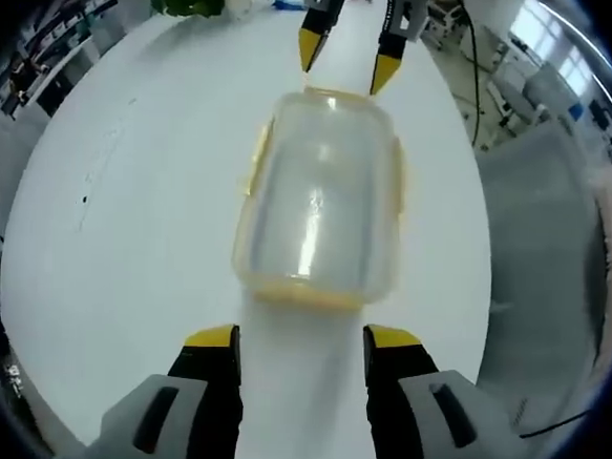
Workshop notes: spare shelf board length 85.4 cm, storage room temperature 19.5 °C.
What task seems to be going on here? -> Handling a container with two grippers
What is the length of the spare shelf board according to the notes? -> 85.4 cm
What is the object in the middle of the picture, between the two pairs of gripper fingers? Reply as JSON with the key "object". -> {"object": "plastic container"}
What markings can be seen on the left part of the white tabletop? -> Small dark specks and faint scratches
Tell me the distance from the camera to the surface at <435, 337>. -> 188 mm
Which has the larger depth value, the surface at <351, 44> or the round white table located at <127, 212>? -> the surface at <351, 44>
